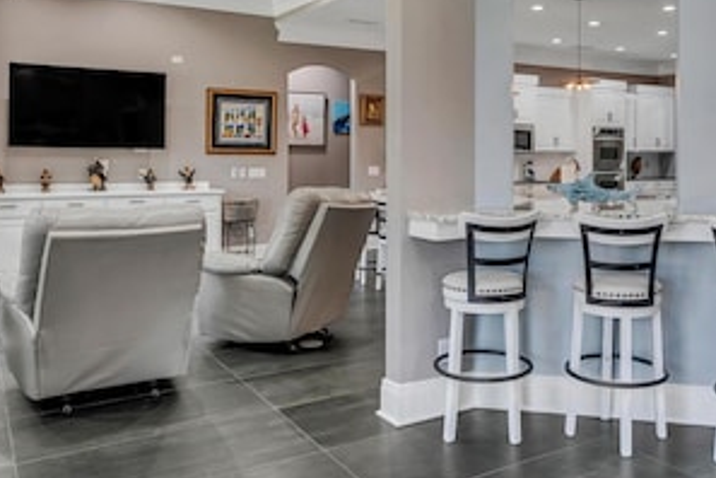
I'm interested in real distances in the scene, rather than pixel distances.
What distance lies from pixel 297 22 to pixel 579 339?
628 centimetres

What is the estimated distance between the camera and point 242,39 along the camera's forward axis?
834cm

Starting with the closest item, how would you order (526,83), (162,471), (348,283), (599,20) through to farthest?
1. (162,471)
2. (348,283)
3. (599,20)
4. (526,83)

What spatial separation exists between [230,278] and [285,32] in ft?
15.1

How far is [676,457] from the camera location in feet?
9.97

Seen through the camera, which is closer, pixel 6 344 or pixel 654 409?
pixel 654 409

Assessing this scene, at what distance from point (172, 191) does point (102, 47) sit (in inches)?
68.0

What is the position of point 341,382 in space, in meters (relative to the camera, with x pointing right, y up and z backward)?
(-0.08, -0.81, -4.22)

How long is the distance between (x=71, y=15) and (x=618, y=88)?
7610 mm

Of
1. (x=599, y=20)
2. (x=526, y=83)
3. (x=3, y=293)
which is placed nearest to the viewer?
(x=3, y=293)

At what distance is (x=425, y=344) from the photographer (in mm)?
3609

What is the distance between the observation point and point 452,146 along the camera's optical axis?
140 inches

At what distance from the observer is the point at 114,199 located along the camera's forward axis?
7.51 m

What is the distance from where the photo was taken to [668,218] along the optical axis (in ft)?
10.2

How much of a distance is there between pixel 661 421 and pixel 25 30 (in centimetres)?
695

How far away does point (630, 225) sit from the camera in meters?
2.96

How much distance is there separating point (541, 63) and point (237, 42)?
4.99 meters

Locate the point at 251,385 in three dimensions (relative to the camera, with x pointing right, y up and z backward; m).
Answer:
(-0.58, -0.81, -4.23)

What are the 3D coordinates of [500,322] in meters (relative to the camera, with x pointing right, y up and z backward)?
(0.76, -0.42, -3.69)

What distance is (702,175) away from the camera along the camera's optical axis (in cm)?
329

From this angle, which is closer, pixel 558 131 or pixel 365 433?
pixel 365 433

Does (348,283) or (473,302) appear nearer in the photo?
(473,302)

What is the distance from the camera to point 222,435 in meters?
3.49
